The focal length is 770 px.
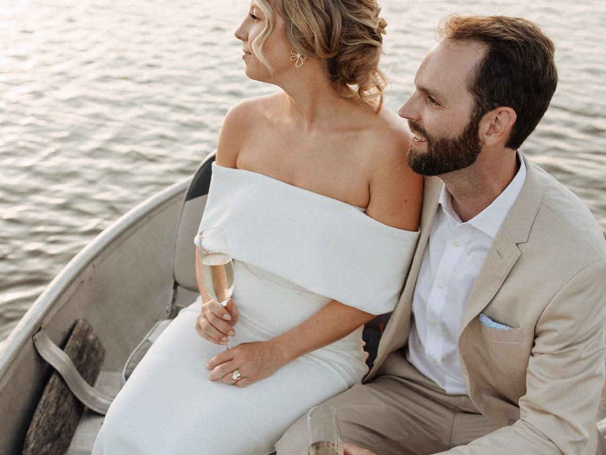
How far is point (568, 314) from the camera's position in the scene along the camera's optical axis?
81.2 inches

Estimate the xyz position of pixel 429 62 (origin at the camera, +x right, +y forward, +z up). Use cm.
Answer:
(37, 220, 48)

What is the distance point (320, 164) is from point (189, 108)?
6.36 meters

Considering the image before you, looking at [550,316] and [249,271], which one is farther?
[249,271]

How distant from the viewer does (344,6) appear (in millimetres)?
2414

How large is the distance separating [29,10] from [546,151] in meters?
8.99

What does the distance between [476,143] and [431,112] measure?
0.51ft

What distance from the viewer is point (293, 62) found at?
2508mm

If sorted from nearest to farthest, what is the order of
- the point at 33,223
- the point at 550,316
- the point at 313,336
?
the point at 550,316 < the point at 313,336 < the point at 33,223

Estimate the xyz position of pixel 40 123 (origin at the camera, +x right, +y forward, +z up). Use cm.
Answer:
(-277, 823, 111)

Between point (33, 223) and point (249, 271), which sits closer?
point (249, 271)

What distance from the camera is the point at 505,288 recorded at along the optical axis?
2.17 m

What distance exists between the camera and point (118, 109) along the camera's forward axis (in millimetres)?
8662

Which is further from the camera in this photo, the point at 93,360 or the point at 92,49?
the point at 92,49

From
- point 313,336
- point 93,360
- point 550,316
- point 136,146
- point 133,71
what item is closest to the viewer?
point 550,316

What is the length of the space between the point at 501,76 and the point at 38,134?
6.69 meters

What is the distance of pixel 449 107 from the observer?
216 centimetres

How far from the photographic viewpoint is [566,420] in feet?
6.81

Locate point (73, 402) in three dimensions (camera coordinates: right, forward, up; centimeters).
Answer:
(-89, 303, -68)

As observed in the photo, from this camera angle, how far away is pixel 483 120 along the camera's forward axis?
2146 millimetres

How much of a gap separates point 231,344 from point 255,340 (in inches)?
3.4

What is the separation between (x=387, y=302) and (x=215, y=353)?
0.61 meters

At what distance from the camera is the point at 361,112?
2.63 meters
